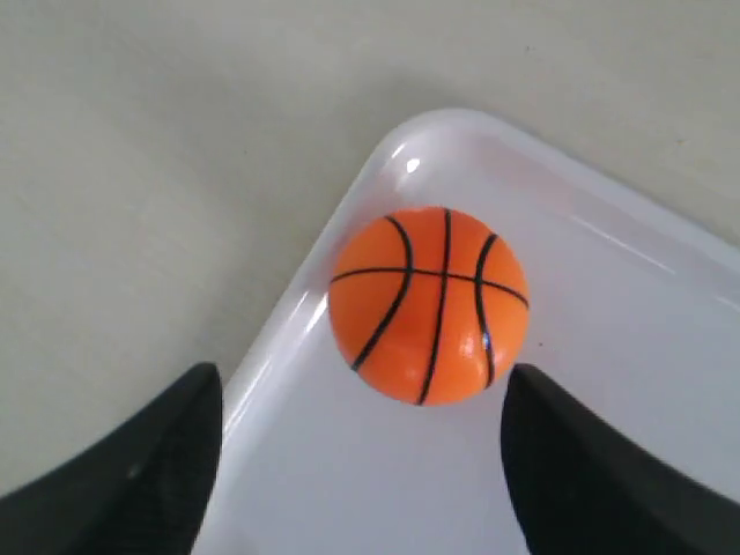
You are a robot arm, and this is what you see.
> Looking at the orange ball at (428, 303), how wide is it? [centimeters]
around 5.6 cm
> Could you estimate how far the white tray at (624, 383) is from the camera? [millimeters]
around 186 mm
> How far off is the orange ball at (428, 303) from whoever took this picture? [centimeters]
around 14.6 cm
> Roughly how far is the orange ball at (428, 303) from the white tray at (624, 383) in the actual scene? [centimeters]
around 8.4 cm
